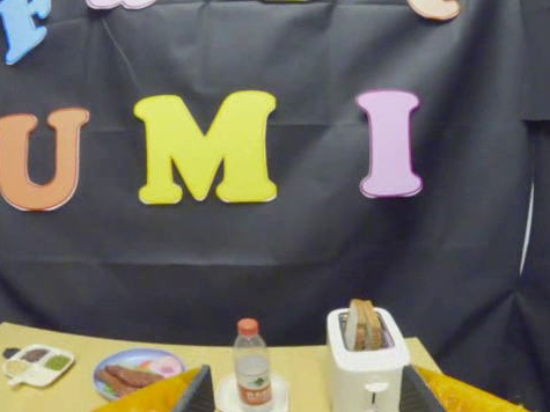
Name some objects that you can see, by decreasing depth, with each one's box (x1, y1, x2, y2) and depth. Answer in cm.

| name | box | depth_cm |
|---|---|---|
| yellow letter | [134, 90, 277, 205] | 89.5 |
| colorful round plate | [93, 348, 184, 400] | 69.6 |

